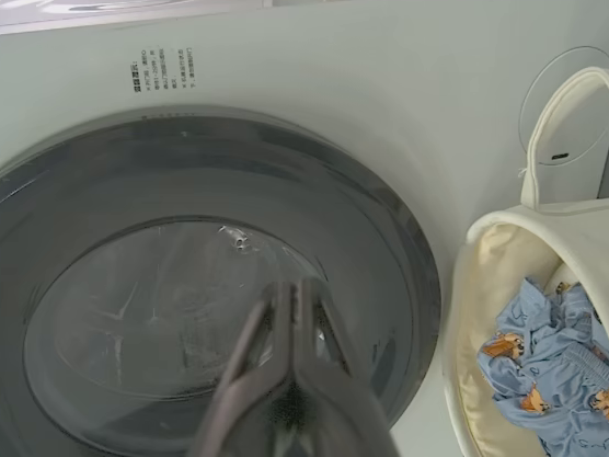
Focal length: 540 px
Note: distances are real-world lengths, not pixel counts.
* **Euclidean the spot at pixel 311,166–the spot at pixel 53,32:** 20.7 centimetres.
* **depth at the spot at pixel 92,377:** 54.9 centimetres.
* **measured depth of the spot at pixel 103,254:** 47.0 centimetres.
* **more remote of the spot at pixel 346,288 and the spot at pixel 4,193:** The spot at pixel 346,288.
